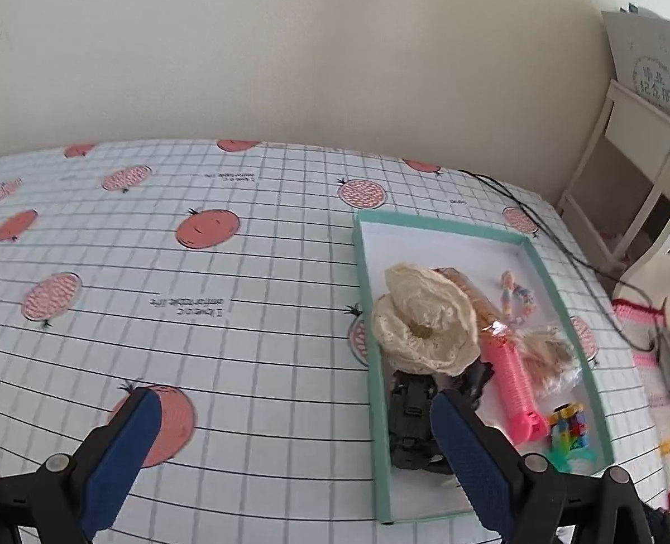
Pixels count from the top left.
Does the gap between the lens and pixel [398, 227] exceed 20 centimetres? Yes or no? yes
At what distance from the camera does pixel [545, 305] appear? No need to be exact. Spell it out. thirty-four centimetres
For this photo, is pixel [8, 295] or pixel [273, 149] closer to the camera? pixel [8, 295]
